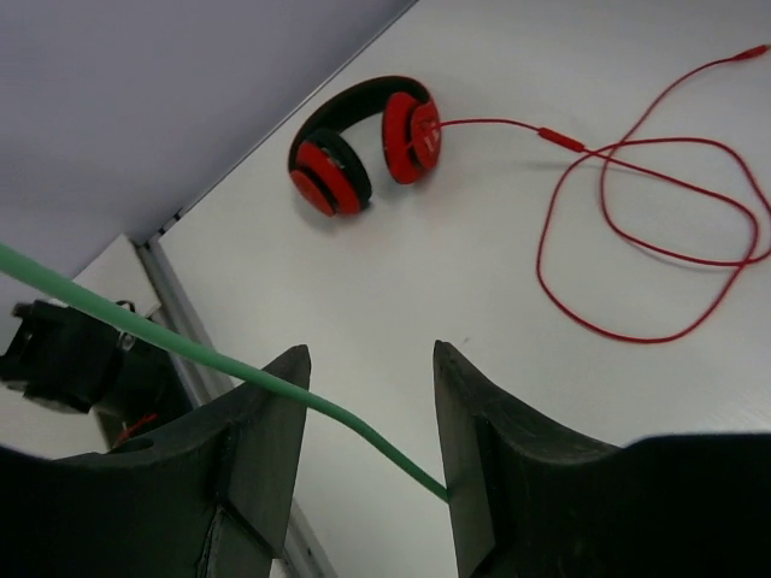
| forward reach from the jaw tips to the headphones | 11.5 inches. |
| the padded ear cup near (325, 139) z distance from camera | 17.9 inches. |
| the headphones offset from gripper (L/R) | 1.9 inches left. |
